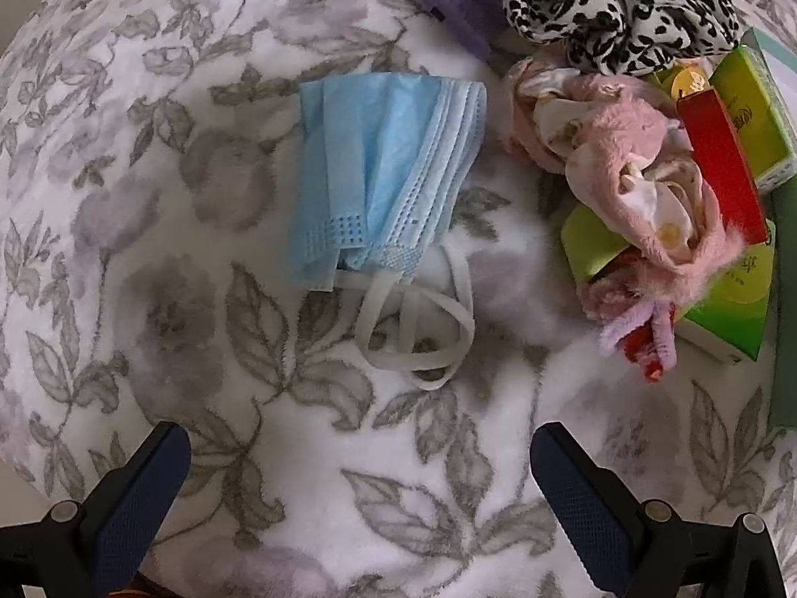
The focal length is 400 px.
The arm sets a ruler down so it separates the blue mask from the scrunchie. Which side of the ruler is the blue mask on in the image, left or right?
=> left
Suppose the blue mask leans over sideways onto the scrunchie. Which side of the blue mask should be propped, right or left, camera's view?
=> right
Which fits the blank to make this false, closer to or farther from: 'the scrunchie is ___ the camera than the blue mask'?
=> farther from
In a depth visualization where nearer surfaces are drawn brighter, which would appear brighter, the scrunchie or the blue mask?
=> the scrunchie
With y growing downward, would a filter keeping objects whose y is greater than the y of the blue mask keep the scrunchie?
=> no
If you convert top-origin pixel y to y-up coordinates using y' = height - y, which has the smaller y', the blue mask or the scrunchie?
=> the blue mask
